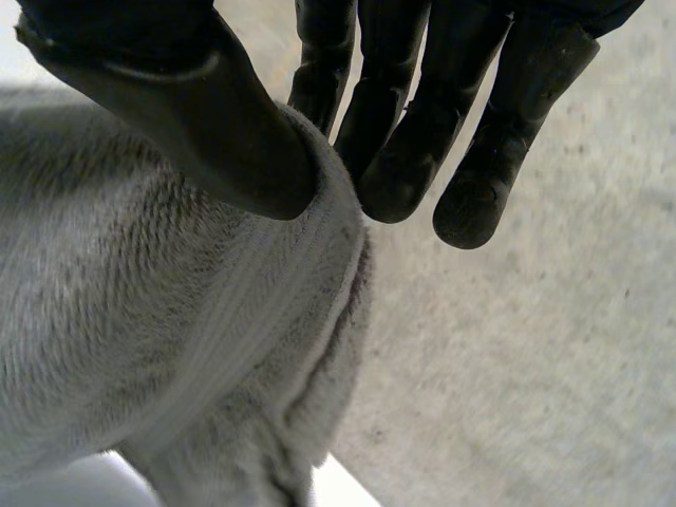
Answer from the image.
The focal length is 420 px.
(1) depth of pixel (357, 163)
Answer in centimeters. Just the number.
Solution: 13.6
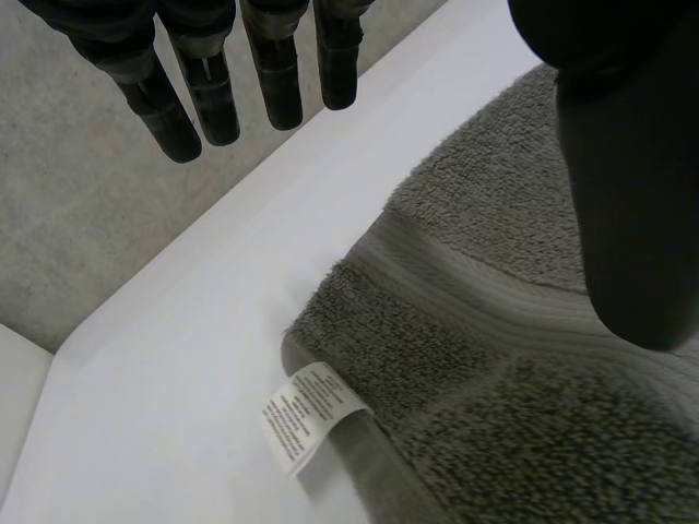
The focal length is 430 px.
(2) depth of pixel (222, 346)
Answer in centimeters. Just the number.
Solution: 30.9
